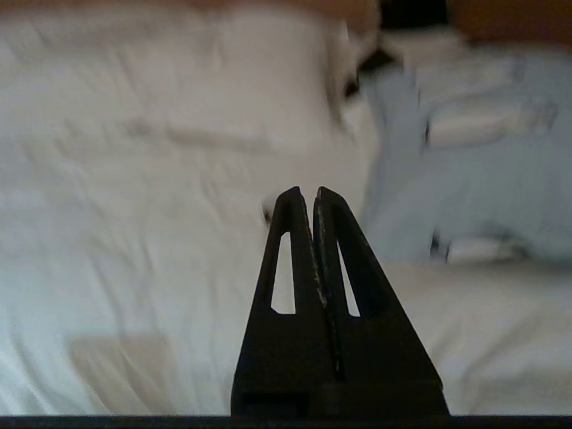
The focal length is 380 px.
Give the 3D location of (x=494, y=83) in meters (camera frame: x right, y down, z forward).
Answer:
(0.231, -0.145, 0.422)

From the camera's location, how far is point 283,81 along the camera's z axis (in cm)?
92.5

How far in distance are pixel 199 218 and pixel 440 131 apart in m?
0.412

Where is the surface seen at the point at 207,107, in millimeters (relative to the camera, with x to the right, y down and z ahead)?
(-187, -251, 897)

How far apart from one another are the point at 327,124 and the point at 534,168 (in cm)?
62.7

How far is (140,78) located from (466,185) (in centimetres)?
93.4

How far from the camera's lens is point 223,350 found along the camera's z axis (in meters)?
0.446

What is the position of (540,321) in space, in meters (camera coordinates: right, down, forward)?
(0.233, 0.098, 0.349)

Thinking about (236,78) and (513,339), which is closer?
(513,339)

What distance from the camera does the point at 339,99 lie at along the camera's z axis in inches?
40.25

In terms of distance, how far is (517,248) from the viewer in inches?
12.65

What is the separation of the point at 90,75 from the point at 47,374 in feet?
2.709

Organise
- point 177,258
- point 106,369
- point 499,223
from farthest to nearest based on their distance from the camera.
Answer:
point 177,258, point 106,369, point 499,223

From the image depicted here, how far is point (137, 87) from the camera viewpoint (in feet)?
3.326

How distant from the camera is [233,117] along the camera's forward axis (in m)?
0.895

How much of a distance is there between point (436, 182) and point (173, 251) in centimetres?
39.4

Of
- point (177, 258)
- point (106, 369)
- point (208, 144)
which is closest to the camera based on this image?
point (106, 369)

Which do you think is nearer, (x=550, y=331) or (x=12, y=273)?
(x=550, y=331)

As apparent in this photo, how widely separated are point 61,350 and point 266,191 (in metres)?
0.415

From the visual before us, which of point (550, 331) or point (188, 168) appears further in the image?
point (188, 168)

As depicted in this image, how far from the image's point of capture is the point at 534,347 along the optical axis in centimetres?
34.8

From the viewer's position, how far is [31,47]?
4.185 ft

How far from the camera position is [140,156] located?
87.5 centimetres
